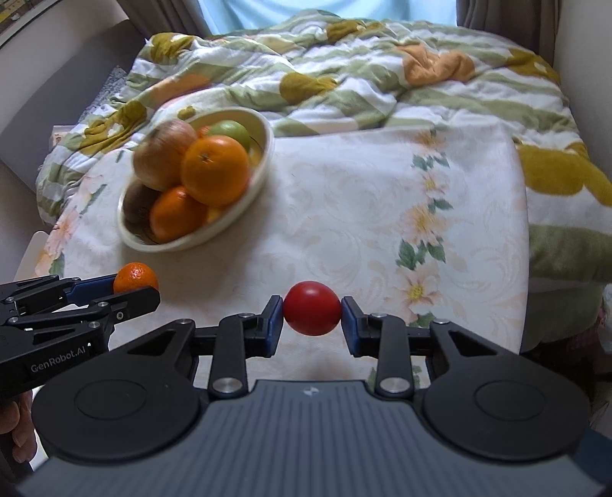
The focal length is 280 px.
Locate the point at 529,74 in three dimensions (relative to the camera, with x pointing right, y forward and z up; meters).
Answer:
(0.618, 0.522, 0.452)

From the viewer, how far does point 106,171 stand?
1.288ft

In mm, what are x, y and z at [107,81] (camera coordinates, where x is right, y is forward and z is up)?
(-1054, 1046, 803)

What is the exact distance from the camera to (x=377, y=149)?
0.876 ft

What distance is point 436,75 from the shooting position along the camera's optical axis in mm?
575

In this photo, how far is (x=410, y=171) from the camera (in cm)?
23.7

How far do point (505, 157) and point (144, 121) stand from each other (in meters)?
1.076

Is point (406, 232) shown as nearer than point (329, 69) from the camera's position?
Yes

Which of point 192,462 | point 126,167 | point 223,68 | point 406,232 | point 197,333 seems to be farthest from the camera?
point 223,68

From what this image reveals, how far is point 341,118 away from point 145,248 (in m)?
0.410

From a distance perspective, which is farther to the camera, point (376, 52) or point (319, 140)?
point (376, 52)

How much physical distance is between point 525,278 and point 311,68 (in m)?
0.792

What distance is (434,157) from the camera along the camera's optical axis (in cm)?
24.2

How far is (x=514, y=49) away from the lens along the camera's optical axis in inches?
23.33

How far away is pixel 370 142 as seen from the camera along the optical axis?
0.916ft

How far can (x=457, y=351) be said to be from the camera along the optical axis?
6.7 cm

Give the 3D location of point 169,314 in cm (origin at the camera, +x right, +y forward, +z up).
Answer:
(-12.2, 22.1, -6.9)

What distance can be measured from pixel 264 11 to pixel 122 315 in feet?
5.147

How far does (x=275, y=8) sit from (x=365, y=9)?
45.3 cm

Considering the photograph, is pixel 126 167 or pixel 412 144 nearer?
pixel 412 144

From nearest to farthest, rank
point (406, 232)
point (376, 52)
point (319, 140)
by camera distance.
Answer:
point (406, 232) < point (319, 140) < point (376, 52)

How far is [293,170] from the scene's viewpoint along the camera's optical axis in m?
0.271

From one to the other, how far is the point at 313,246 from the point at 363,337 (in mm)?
133
